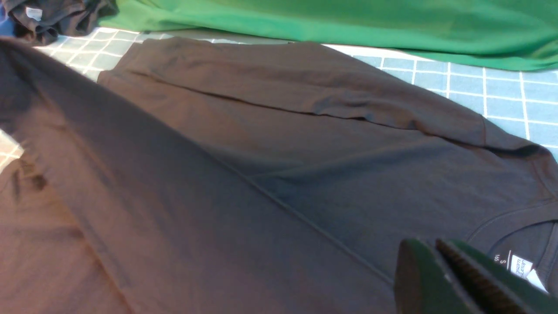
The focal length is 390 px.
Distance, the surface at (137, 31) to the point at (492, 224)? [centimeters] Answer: 67.5 cm
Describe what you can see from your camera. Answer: Dark clothing is spread across a pale surface with a grid of lines, and a part of it at the left is raised and blurred. A small white label shows on the fabric at the right, near a dark, blurry object at the bottom edge. Green fabric runs along the top of the view.
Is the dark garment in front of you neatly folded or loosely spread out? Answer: Loosely spread out
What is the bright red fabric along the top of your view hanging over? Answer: The fabric along the top is green, not red, and it hangs beyond the edge of the tiled surface.
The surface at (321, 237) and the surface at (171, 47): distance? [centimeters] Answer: 42.2 cm
